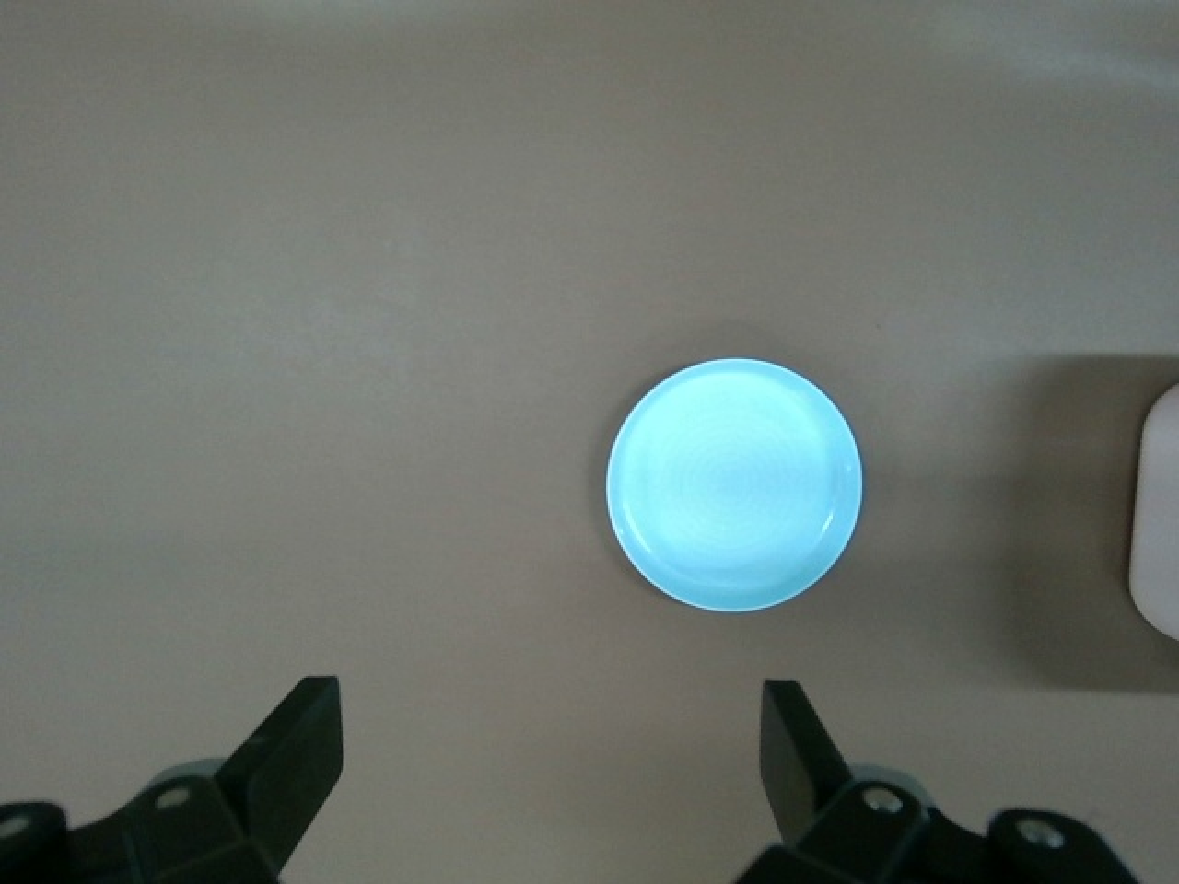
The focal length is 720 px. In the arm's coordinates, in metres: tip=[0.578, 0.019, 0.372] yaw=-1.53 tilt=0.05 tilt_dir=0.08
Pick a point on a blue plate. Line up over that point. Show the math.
Blue plate: pixel (734, 479)
Spot straight below the gripper: (584, 515)
Gap right in the picture: about 0.113 m
Gap up in the picture: about 0.025 m
Picture right, in the arm's axes = (cos(yaw), sin(yaw)) = (cos(-1.53), sin(-1.53)) = (0.041, -0.999)
Picture up, in the arm's axes = (-sin(yaw), cos(yaw)) = (0.999, 0.041)
Move = gap right * picture right + gap up * picture up = 0.113 * (0.041, -0.999) + 0.025 * (0.999, 0.041) = (0.030, -0.112) m
Target = tip + move = (0.578, 0.019) + (0.030, -0.112) = (0.608, -0.093) m
Length of the move = sqrt(0.030^2 + (-0.112)^2) = 0.116 m
Lined up before the move (within 0.02 m)? 0.116 >= 0.02, so no
